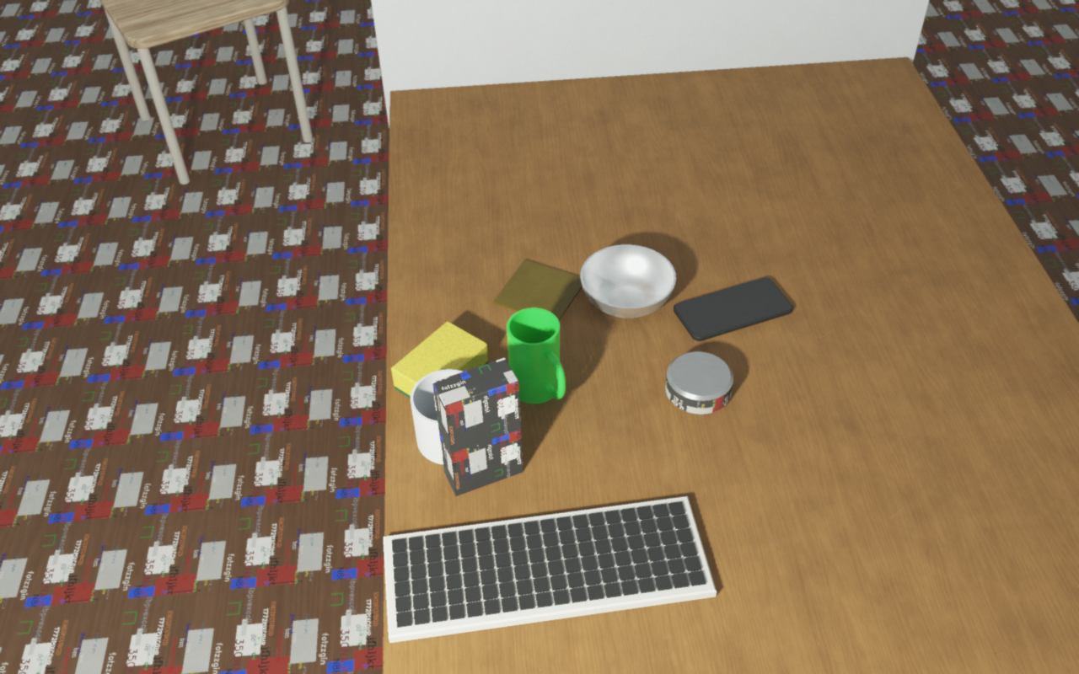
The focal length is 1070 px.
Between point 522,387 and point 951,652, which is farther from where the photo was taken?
point 522,387

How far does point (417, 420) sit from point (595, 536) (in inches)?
9.96

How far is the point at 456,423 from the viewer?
46.75 inches

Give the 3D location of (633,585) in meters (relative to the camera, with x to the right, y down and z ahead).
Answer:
(0.103, 0.273, 1.168)

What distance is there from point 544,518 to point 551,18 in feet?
3.177

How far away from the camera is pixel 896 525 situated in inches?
48.75

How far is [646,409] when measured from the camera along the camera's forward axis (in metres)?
1.370

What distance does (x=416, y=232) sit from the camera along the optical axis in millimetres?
1627

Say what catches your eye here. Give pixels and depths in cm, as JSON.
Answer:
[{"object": "mug", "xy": [536, 358], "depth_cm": 132.0}, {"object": "can", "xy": [699, 382], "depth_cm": 135.3}]

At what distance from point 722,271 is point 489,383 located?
1.683 ft

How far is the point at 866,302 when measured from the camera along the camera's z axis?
150.2cm

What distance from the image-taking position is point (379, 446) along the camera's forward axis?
236.0 centimetres

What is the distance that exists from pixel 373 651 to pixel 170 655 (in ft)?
1.259

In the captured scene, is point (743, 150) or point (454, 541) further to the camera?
point (743, 150)

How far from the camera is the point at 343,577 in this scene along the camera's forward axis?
2.126 metres

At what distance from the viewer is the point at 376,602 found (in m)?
2.085

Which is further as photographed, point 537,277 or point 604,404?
point 537,277

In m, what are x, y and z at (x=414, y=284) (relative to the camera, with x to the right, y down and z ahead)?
(-0.181, -0.076, 1.545)
